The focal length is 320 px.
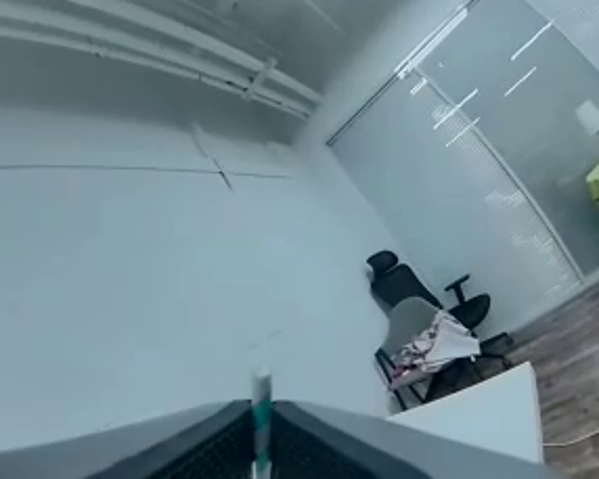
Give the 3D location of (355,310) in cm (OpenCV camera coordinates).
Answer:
(37.1, 47.1, 205.9)

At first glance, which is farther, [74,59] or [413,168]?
[413,168]

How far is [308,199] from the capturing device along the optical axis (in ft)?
8.46

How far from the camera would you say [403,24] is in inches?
94.00

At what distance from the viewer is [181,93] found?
2247mm

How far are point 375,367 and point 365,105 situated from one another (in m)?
2.14

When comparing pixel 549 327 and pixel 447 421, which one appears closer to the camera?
pixel 447 421

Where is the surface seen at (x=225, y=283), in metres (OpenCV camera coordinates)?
(-0.346, 0.207, 1.432)

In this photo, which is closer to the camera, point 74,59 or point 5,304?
point 5,304

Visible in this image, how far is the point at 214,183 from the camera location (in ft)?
6.06

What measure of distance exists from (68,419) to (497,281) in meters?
2.72

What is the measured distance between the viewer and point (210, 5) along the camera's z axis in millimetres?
2239

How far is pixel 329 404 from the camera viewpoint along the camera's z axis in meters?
1.42

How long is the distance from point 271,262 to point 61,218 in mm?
1078

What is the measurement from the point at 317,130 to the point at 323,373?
7.289 feet

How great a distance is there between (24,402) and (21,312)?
281mm

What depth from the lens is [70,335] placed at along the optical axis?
0.83m

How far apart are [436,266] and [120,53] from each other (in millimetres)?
2657

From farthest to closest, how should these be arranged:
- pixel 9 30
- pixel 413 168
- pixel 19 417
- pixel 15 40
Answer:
pixel 413 168 > pixel 15 40 > pixel 9 30 > pixel 19 417

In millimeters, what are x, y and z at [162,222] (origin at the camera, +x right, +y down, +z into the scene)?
(-638, -79, 1383)

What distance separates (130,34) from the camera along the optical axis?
4.416 ft

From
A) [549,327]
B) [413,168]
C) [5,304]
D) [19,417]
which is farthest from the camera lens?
[413,168]

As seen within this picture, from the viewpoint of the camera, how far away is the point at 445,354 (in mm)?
1566
